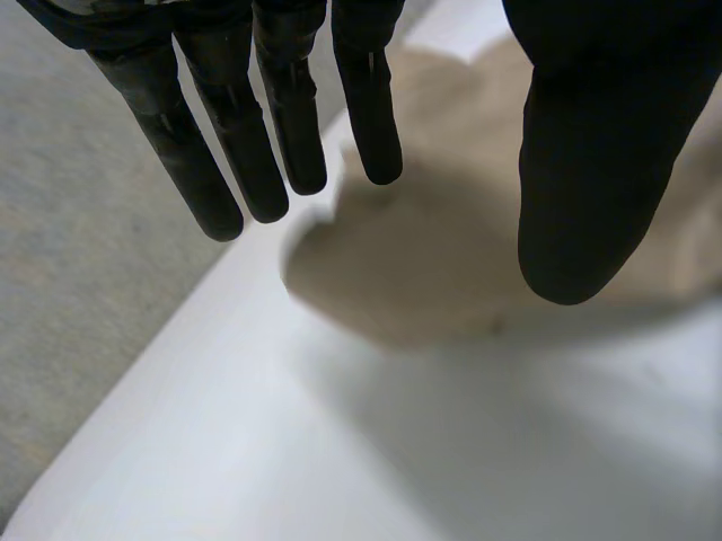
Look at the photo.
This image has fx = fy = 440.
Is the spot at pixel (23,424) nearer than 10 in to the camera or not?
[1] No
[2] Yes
1

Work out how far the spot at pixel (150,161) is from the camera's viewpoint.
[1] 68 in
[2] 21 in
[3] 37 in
2

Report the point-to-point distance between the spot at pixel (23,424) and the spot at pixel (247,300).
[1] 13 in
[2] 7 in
1

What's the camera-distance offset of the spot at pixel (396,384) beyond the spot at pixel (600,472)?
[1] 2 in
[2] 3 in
2

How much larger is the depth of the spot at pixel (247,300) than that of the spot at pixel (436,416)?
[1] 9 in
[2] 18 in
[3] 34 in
1

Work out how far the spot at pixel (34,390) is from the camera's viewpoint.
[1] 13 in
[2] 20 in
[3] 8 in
2

